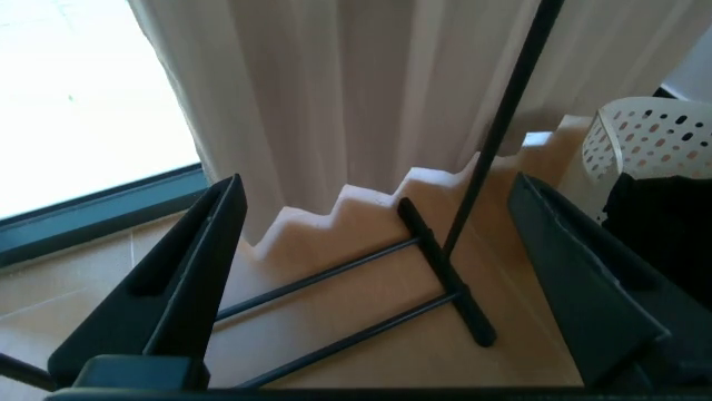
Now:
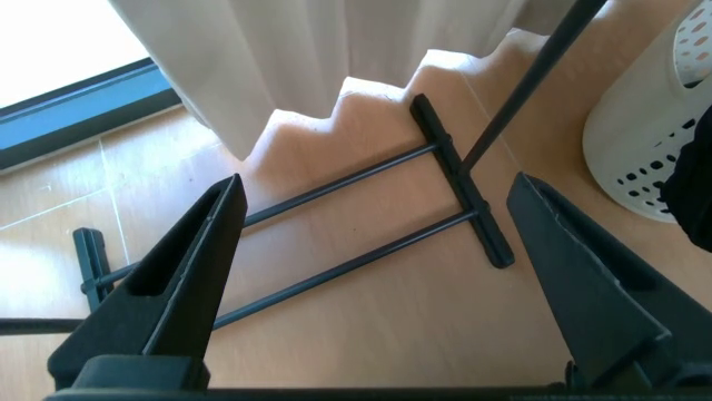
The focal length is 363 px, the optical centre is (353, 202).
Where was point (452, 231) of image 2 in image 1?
[437, 311]
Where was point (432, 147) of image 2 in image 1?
[416, 239]
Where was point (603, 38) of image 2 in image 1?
[547, 158]
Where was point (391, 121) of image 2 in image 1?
[381, 221]
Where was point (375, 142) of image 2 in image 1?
[368, 236]
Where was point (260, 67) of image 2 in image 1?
[277, 172]
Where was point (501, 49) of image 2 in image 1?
[469, 168]
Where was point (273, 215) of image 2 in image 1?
[278, 296]
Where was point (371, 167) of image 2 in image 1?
[364, 256]
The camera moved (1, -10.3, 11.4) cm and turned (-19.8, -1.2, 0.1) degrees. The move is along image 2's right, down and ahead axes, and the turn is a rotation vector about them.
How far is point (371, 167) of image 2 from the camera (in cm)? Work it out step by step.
Same point in image 1: (364, 256)
Lens distortion: small
With the camera's turn undone = (364, 256) rotated by (19.8, 1.2, -0.1) degrees = (372, 129)
Disparity in y = 129 - 167 = -38 px
Pixels from centre = 129 - 202 = -73 px
Depth = (focal length * move down - pixels from centre * move ahead) / disparity = (363 * (-10.3) - (-73) * 11.4) / (-38) = (-3738.9 - (-832.2)) / (-38) = -2906.7 / (-38) = 76.5 cm
